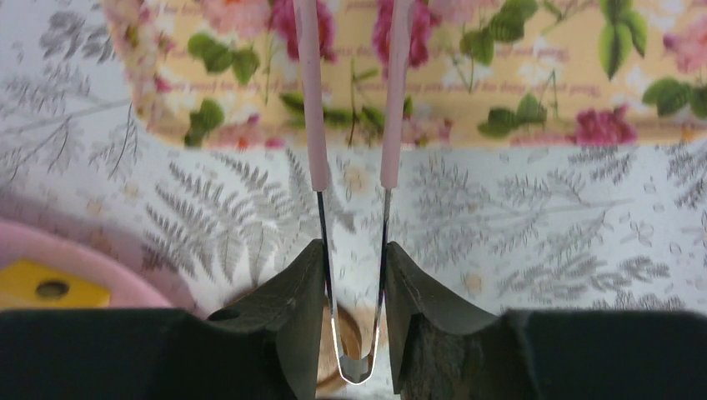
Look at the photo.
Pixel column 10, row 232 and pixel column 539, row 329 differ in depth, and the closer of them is pixel column 539, row 329.
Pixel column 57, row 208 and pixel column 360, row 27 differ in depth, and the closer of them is pixel column 360, row 27.
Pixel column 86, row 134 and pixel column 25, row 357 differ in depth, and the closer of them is pixel column 25, row 357.
